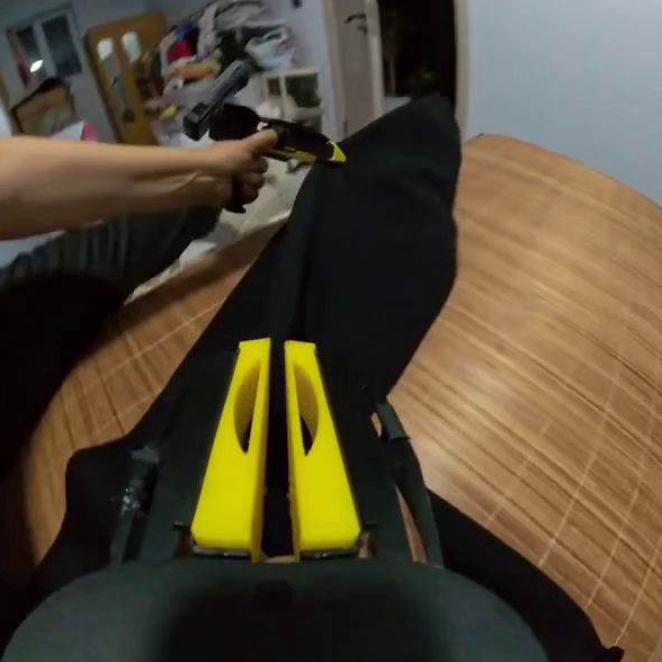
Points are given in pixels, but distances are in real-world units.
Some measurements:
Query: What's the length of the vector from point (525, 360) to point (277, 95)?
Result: roughly 2.844m
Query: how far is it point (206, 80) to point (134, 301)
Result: I get 2.678m.
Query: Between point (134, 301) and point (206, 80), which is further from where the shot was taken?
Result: The more distant is point (206, 80).
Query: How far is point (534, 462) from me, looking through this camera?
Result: Estimated at 0.268m.
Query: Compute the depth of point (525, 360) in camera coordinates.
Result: 0.355m.
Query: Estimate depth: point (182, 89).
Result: The camera is 1.981m from point (182, 89).
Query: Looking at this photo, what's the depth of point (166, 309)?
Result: That's 0.444m.
